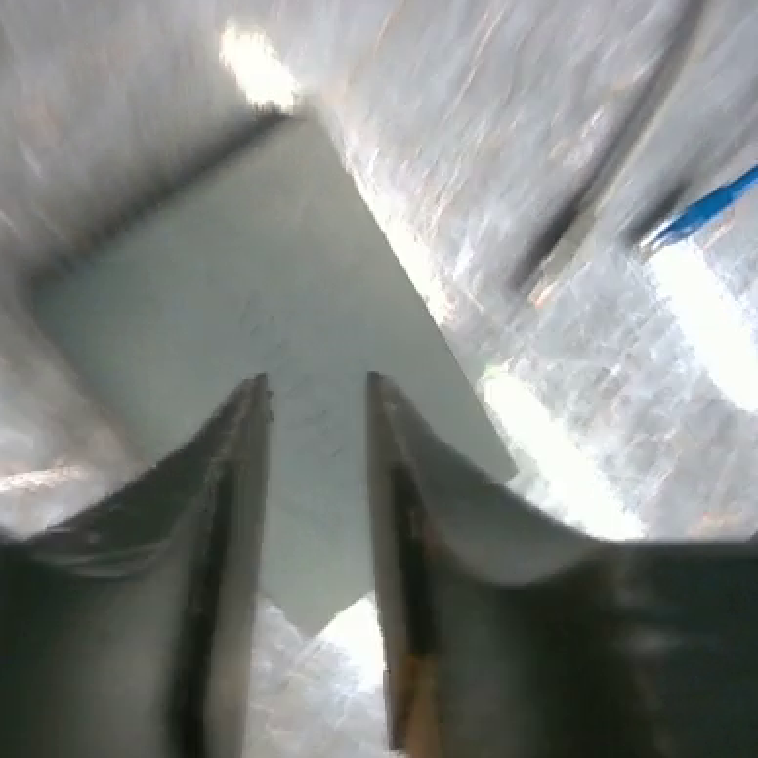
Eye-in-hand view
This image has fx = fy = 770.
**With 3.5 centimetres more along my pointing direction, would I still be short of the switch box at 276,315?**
Yes.

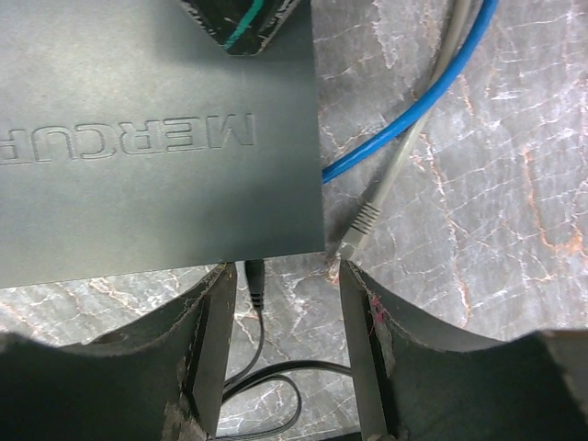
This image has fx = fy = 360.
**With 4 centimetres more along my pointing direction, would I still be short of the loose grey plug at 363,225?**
No.

